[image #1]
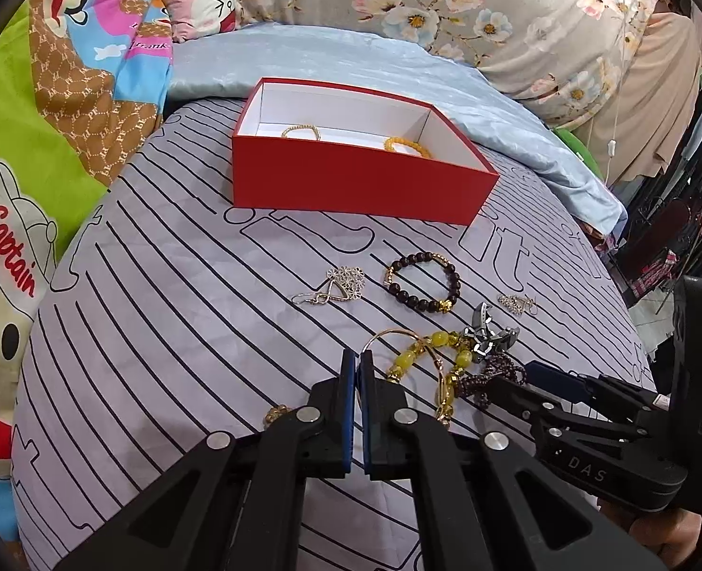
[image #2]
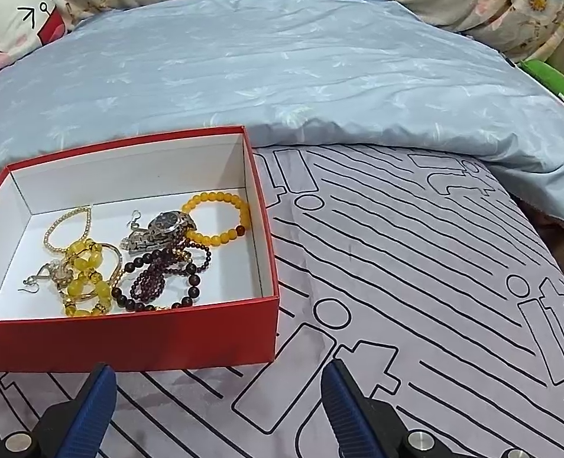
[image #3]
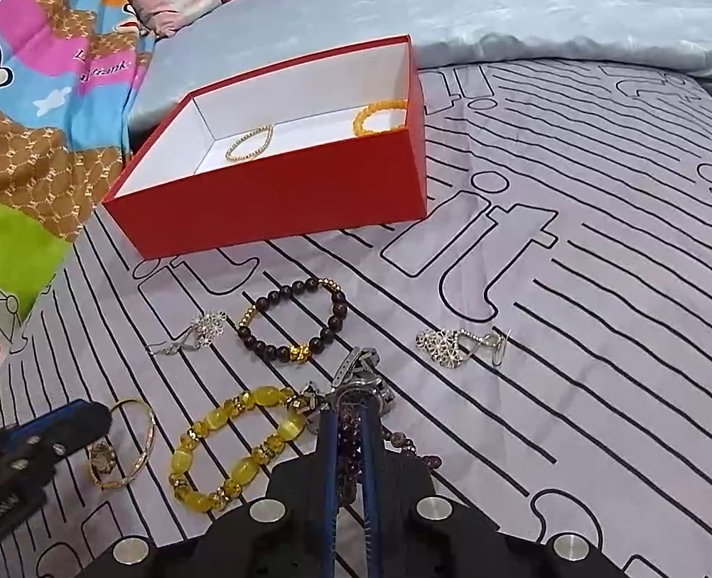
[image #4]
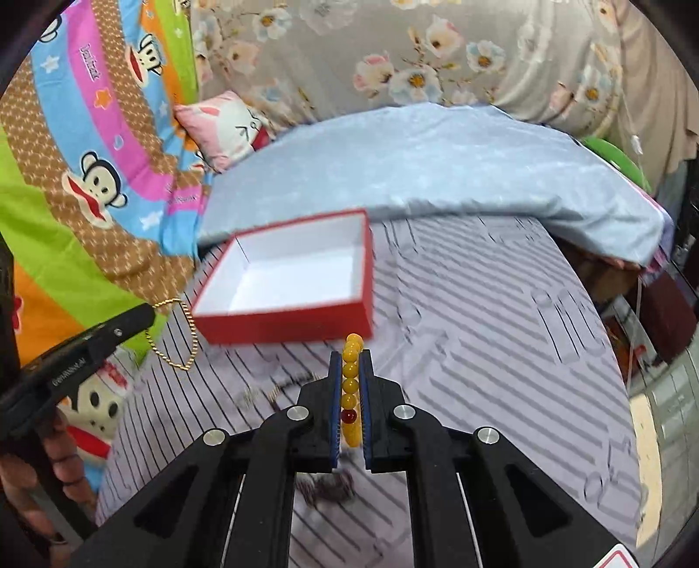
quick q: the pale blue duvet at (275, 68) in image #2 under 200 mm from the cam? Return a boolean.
false
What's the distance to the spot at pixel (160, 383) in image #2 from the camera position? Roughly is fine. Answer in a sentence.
The camera is separated from the spot at pixel (160, 383) in image #2 by 198 mm.
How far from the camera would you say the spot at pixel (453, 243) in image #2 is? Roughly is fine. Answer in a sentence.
The depth at the spot at pixel (453, 243) in image #2 is 301 mm.
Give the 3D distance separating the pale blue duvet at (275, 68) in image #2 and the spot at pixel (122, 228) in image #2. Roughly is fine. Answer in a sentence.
The 3D distance between the pale blue duvet at (275, 68) in image #2 and the spot at pixel (122, 228) in image #2 comes to 334 mm.
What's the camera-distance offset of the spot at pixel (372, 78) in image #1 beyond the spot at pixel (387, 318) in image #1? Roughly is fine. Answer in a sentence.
From the viewpoint, the spot at pixel (372, 78) in image #1 is farther than the spot at pixel (387, 318) in image #1 by approximately 257 mm.
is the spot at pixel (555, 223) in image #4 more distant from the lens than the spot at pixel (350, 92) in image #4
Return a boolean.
false
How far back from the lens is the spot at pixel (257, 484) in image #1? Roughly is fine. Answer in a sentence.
From where the picture was taken, the spot at pixel (257, 484) in image #1 is about 52 mm away.
